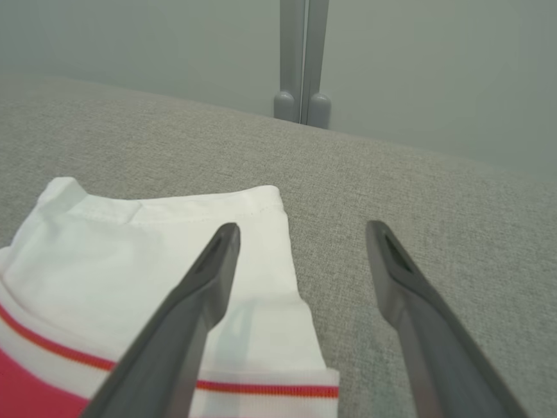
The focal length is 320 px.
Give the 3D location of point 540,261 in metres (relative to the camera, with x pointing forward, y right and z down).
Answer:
(0.176, 0.153, 0.031)

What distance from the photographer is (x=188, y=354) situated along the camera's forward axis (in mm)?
69

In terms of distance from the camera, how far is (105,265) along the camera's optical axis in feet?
0.50

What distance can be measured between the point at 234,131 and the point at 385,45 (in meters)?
0.34

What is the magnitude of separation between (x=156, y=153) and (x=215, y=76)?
42.4 cm

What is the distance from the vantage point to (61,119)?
266 mm

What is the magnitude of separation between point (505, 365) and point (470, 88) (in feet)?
1.54

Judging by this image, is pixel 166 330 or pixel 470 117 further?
pixel 470 117

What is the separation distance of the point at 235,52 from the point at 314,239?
1.590ft

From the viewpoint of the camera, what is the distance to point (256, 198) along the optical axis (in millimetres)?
198

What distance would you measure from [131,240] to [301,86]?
18.83 inches

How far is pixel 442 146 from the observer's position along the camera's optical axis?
0.55m

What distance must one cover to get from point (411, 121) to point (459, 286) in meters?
0.45

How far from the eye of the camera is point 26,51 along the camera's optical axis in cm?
70.9

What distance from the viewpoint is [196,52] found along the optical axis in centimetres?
57.9

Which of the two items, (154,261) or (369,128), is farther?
(369,128)

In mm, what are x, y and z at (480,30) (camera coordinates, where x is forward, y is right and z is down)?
(415, 277, -245)

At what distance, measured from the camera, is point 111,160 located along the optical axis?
0.23 m

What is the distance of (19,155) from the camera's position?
22.7 centimetres

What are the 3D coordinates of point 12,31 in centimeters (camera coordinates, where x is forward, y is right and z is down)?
(68.1, -58.1, -38.8)

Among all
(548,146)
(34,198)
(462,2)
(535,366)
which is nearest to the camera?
(535,366)

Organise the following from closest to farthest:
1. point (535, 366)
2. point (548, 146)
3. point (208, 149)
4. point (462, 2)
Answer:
point (535, 366) < point (208, 149) < point (462, 2) < point (548, 146)

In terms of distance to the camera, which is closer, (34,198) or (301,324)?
(301,324)
